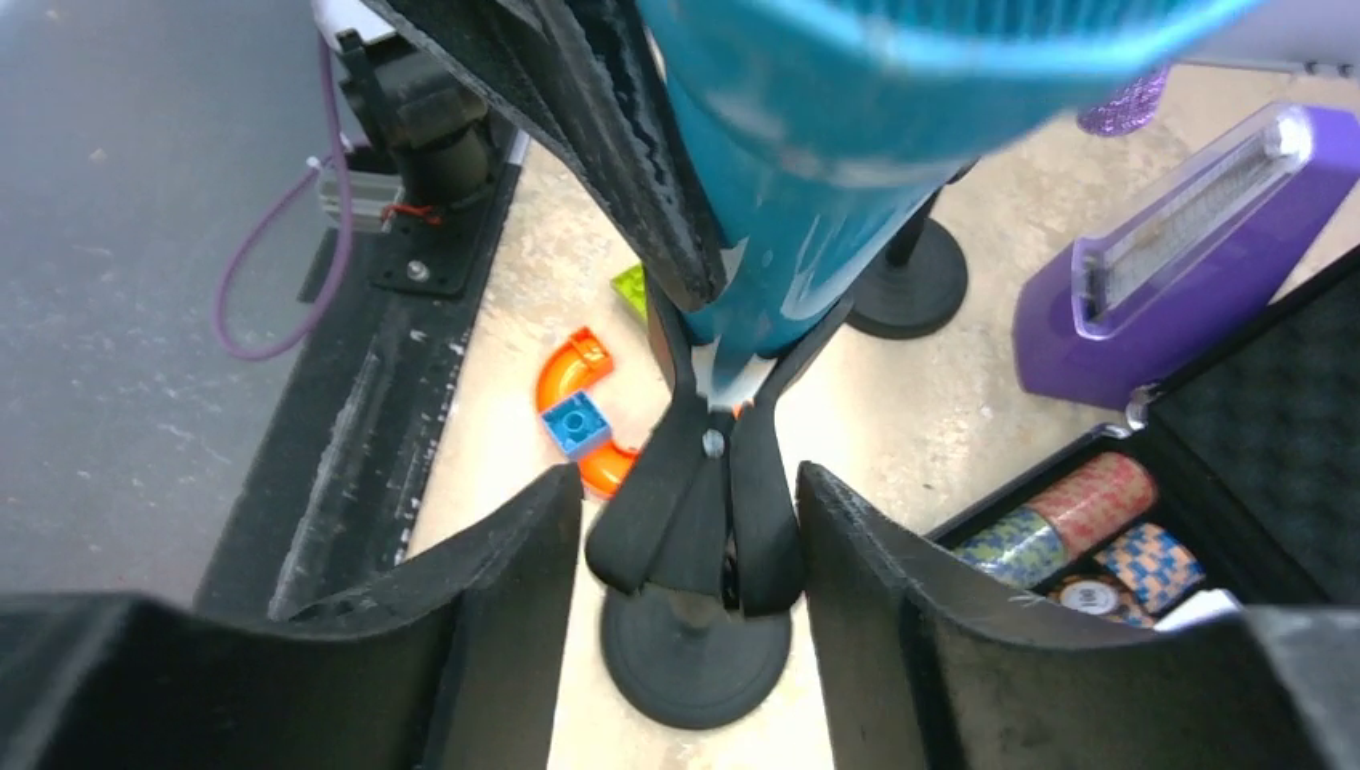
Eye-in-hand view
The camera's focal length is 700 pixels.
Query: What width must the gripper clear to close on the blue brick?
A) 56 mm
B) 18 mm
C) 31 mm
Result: C) 31 mm
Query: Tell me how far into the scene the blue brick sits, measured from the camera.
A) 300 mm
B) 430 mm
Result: B) 430 mm
